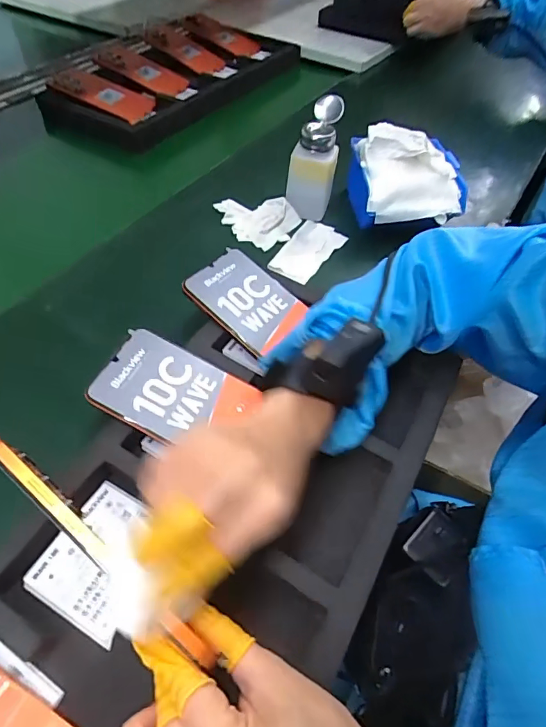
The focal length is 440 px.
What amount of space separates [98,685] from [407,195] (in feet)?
1.703

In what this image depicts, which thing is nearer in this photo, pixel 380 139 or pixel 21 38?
pixel 380 139

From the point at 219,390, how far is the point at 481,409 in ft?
2.013

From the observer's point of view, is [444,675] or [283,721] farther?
[444,675]

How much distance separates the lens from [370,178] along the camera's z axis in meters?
0.504

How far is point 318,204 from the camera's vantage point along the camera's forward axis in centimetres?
54.2

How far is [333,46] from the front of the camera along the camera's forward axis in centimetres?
81.1

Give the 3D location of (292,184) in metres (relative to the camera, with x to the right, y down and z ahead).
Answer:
(0.023, -0.212, 0.523)

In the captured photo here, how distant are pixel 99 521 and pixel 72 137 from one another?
2.028 ft

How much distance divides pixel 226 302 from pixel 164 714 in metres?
0.300

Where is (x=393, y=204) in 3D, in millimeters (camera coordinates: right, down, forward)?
(137, -180, 504)

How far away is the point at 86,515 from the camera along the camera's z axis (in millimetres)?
323

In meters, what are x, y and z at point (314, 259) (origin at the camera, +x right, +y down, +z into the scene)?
(0.048, -0.122, 0.518)

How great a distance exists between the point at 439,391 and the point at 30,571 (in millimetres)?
340

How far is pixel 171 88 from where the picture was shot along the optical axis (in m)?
0.751

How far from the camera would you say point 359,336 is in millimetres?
289

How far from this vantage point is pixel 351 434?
0.328 meters

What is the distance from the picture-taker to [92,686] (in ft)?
0.867

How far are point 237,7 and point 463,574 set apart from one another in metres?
1.093

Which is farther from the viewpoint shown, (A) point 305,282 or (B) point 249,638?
(A) point 305,282

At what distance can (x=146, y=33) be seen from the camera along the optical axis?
0.816m

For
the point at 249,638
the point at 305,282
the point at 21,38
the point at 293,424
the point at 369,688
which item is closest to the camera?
the point at 249,638

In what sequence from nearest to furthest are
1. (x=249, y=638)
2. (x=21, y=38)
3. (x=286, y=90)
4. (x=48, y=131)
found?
(x=249, y=638)
(x=48, y=131)
(x=286, y=90)
(x=21, y=38)
